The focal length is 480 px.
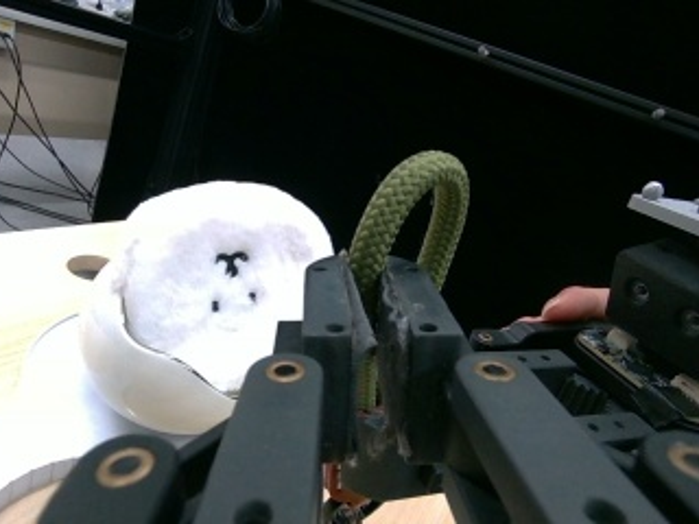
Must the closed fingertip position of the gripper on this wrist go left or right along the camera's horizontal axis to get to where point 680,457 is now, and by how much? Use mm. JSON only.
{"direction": "right", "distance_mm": 34}

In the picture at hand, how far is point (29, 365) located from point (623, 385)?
32.9 cm

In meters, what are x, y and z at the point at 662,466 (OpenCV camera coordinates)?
(0.035, 0.023, 0.055)

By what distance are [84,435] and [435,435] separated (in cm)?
26.2

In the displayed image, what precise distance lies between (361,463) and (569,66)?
1121mm

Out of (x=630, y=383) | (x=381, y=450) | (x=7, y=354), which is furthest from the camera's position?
(x=7, y=354)

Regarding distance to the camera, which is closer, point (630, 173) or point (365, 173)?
point (630, 173)

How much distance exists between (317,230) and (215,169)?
109.4 centimetres

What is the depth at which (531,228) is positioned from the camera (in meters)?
1.105

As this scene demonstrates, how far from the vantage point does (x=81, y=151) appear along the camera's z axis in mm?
1563

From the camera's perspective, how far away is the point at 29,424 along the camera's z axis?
0.260m

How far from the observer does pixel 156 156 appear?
1268 millimetres

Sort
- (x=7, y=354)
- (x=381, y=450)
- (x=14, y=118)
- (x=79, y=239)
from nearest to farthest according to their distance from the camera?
1. (x=381, y=450)
2. (x=7, y=354)
3. (x=79, y=239)
4. (x=14, y=118)

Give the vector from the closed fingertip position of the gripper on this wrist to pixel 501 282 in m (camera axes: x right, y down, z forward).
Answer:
(0.358, 0.042, 1.042)

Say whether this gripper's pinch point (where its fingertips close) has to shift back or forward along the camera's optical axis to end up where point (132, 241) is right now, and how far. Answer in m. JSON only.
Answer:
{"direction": "forward", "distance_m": 0.133}

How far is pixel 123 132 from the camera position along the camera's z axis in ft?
4.114

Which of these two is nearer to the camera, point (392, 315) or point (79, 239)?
point (392, 315)

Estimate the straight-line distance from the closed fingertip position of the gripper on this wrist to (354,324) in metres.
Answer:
0.028

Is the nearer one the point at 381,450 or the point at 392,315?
the point at 392,315

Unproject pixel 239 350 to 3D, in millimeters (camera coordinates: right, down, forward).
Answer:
(-69, 55, 291)

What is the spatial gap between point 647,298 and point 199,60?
1.250m

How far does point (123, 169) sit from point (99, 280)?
1166mm

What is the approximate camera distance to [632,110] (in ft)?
3.252

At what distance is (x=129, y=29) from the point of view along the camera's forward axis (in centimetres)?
105.7

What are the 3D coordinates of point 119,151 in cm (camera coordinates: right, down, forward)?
(-63.7, -30.5, 127.6)

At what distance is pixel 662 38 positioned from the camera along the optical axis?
0.968 metres

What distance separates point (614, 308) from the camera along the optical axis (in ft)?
0.574
